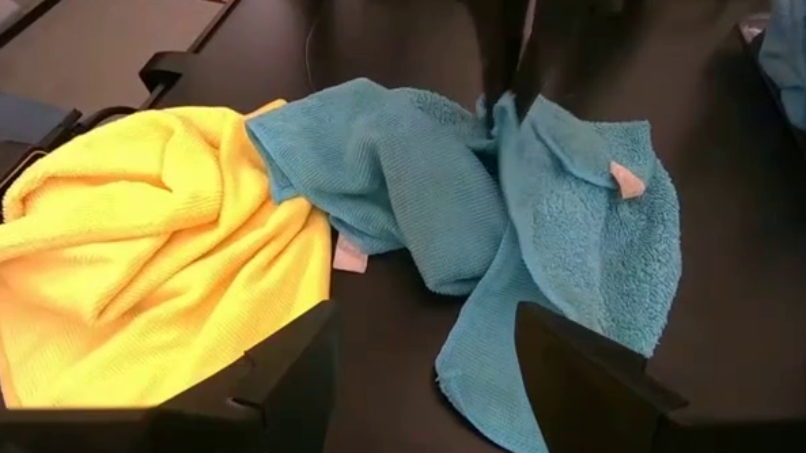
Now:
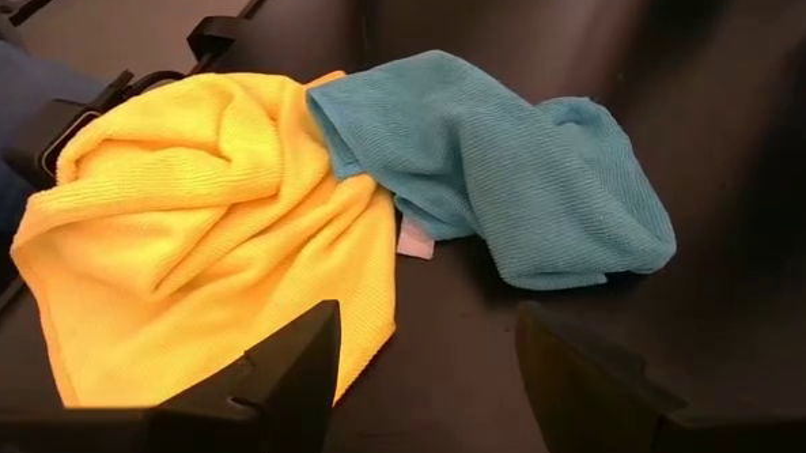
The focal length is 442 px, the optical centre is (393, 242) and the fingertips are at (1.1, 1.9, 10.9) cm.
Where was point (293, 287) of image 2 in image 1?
[233, 306]
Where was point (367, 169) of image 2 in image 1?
[301, 192]
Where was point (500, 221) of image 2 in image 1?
[421, 233]
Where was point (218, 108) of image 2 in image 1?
[160, 142]
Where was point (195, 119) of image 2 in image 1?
[138, 153]
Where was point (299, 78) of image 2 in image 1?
[242, 108]
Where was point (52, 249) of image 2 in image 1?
[0, 283]
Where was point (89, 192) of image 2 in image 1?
[34, 228]
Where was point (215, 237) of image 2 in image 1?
[157, 263]
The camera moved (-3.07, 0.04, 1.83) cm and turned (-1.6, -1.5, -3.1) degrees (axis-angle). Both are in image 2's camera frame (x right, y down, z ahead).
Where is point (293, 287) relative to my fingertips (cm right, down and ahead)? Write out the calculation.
Match in image 1: (233, 306)
Lens distortion: small
Corrected for the turn = (233, 306) rotated by (1.6, 1.5, 3.1) degrees = (244, 285)
Disparity in x = 244 - 293 = -49 px
Pixels from centre = 244 - 393 = -149 px
Depth = (focal length * move right - pixels from centre * move ahead) / disparity = (442 * (-3.07) - (-149) * 1.83) / (-49) = (-1356.94 - (-272.67)) / (-49) = -1084.27 / (-49) = 22.1 cm
Right of the camera = (x - centre x) * depth / focal length = (293 - 393) * 22.1 / 442 = -5.0 cm
Down from the camera = (y - centre y) * depth / focal length = (287 - 242) * 22.1 / 442 = 2.3 cm
Offset = (right, down, depth) - fingertips = (-5.0, 2.3, 22.1) - (1.1, 1.9, 10.9) = (-6.1, 0.4, 11.2) cm
Between the fingers? no
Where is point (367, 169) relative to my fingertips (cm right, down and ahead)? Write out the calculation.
Match in image 1: (301, 192)
Lens distortion: small
Corrected for the turn = (301, 192) rotated by (1.6, 1.5, 3.1) degrees = (316, 175)
Disparity in x = 316 - 367 = -51 px
Pixels from centre = 316 - 393 = -77 px
Depth = (focal length * move right - pixels from centre * move ahead) / disparity = (442 * (-3.07) - (-77) * 1.83) / (-51) = (-1356.94 - (-140.91)) / (-51) = -1216.03 / (-51) = 23.8 cm
Right of the camera = (x - centre x) * depth / focal length = (367 - 393) * 23.8 / 442 = -1.4 cm
Down from the camera = (y - centre y) * depth / focal length = (169 - 242) * 23.8 / 442 = -3.9 cm
Offset = (right, down, depth) - fingertips = (-1.4, -3.9, 23.8) - (1.1, 1.9, 10.9) = (-2.5, -5.8, 12.9) cm
Between the fingers? no
